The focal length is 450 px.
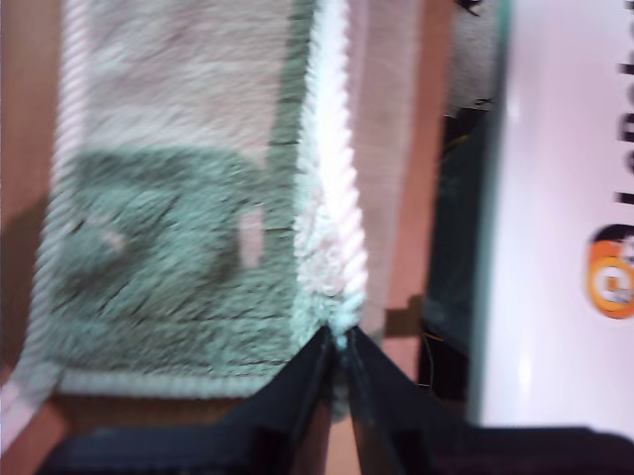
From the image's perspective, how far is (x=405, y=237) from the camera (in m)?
0.227

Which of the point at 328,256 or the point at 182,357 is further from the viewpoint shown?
the point at 182,357

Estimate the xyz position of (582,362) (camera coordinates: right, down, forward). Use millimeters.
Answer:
(131, 60, 227)

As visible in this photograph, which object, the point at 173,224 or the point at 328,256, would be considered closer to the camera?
the point at 328,256

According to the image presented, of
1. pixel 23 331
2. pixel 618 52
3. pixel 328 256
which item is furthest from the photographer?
pixel 618 52

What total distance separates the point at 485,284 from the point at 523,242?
0.029 m

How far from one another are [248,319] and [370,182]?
0.091m

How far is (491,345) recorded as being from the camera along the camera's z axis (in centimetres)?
22.8

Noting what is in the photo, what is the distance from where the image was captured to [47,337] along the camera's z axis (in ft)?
0.690

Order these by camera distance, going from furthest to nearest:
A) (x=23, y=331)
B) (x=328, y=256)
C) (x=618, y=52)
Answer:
1. (x=618, y=52)
2. (x=23, y=331)
3. (x=328, y=256)

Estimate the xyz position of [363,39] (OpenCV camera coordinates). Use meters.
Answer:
(0.020, -0.104, 0.230)

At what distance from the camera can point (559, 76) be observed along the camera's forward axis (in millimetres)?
238

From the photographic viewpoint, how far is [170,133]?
0.692 ft

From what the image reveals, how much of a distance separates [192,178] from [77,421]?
125 millimetres

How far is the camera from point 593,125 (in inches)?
9.32

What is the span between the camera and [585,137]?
23.6 centimetres

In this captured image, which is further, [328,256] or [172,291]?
[172,291]

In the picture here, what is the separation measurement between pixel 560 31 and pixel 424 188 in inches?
4.48

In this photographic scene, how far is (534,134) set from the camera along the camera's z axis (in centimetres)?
23.5

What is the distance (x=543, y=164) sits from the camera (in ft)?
0.767

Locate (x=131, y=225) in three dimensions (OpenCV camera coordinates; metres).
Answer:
(-0.089, -0.008, 0.208)

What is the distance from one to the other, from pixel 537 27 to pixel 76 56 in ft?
0.772

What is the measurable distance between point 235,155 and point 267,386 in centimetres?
14.2
